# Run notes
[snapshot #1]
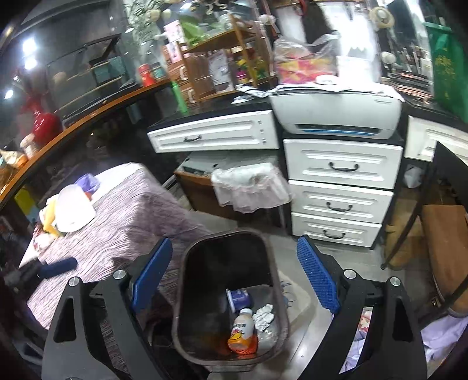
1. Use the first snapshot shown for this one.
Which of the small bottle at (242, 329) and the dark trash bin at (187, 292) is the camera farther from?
The small bottle
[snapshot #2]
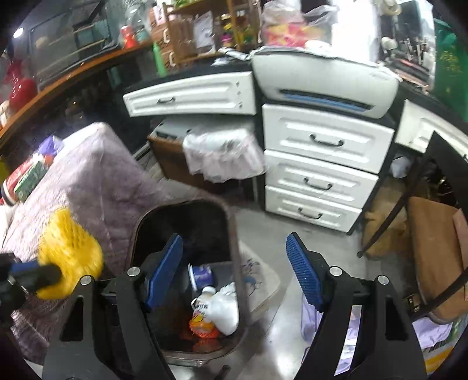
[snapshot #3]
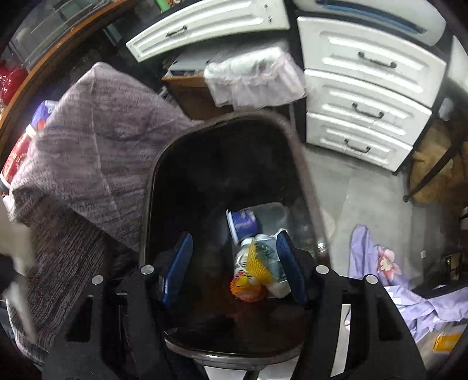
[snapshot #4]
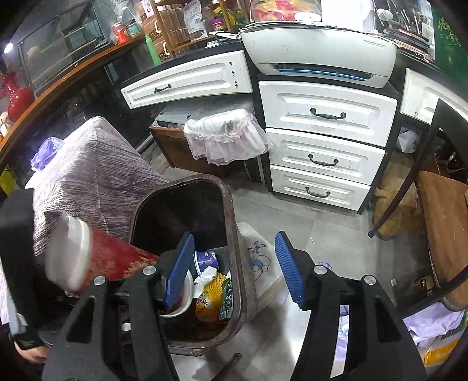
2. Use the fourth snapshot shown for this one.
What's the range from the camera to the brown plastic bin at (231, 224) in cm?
26.6 cm
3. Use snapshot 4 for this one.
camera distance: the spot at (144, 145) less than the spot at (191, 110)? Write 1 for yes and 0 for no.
0
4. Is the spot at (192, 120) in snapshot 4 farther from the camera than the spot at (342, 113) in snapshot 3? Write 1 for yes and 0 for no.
1
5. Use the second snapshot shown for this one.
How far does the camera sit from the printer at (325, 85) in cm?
36.0 cm
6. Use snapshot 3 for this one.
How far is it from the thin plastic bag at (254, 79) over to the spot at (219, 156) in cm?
37.5 cm
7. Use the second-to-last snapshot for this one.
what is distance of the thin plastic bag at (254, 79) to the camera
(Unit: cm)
50.5 cm
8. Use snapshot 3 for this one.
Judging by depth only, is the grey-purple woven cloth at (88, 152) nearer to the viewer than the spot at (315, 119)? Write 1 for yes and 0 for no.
1
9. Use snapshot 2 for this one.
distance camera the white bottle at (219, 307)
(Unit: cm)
39.5 cm
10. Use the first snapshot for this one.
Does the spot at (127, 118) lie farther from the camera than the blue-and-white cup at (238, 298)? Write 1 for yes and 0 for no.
1
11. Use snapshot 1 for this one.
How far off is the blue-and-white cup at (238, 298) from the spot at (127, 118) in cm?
187.2 cm
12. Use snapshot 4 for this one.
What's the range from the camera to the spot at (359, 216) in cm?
71.9 cm
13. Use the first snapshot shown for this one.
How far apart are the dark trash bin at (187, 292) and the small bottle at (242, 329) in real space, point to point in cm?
21.8 cm
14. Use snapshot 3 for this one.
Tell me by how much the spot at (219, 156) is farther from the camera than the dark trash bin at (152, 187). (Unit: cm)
6.4 cm
